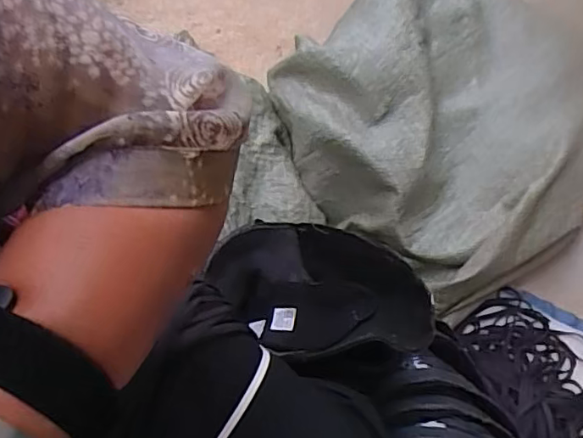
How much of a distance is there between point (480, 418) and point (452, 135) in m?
0.386

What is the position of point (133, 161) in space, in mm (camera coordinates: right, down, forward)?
(-61, -22, 210)

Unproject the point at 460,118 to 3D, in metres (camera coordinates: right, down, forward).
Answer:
(0.242, -0.144, 0.779)

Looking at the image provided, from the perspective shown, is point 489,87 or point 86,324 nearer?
point 86,324

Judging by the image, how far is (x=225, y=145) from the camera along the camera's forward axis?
0.234 m

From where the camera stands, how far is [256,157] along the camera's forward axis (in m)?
0.815

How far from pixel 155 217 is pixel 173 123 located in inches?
1.45

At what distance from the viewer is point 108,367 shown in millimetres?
188

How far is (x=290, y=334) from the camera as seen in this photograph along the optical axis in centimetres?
60.0

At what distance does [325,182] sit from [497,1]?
1.296ft

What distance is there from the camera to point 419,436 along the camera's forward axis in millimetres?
572

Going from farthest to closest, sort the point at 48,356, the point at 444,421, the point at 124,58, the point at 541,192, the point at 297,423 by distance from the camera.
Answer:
1. the point at 541,192
2. the point at 444,421
3. the point at 297,423
4. the point at 124,58
5. the point at 48,356

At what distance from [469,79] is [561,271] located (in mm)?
321

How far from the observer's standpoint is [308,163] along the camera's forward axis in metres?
0.799

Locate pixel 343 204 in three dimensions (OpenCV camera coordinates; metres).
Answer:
(0.078, -0.022, 0.812)

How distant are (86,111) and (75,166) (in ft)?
0.070

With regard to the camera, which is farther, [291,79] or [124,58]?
[291,79]

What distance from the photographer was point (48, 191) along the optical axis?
0.683ft

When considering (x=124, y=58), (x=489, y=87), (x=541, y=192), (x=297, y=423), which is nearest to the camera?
(x=124, y=58)

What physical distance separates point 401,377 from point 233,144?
1.425 ft

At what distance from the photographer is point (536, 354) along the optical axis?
0.775 meters

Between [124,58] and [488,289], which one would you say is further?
[488,289]

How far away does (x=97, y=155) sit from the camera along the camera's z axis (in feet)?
0.681
